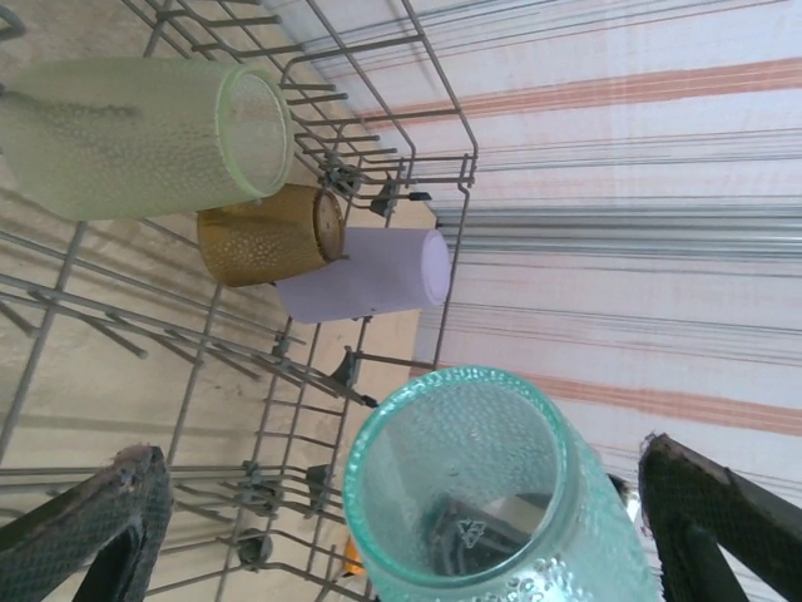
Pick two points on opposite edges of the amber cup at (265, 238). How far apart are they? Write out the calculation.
Physical size ≈ 9.7 cm
Edges: (203, 258), (341, 214)
Apparent size = √((341 - 203)² + (258 - 214)²) = 145 px
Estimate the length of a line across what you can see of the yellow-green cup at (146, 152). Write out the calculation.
Physical size ≈ 7.1 cm
Edges: (142, 58), (150, 216)
Apparent size = √((150 - 142)² + (216 - 58)²) = 158 px
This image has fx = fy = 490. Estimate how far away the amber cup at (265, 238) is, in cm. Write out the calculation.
Depth = focal length · physical size / apparent size = 490 · 9.7 / 145 = 32.8 cm
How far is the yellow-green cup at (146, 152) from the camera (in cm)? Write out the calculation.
Depth = focal length · physical size / apparent size = 490 · 7.1 / 158 = 22.0 cm
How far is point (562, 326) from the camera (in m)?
0.76
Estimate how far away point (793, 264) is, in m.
0.66
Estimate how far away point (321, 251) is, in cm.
32.2
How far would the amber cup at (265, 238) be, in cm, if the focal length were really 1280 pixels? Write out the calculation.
Depth = focal length · physical size / apparent size = 1280 · 9.7 / 145 = 85.6 cm
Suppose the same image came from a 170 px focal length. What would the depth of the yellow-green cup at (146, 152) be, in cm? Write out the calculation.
Depth = focal length · physical size / apparent size = 170 · 7.1 / 158 = 7.6 cm
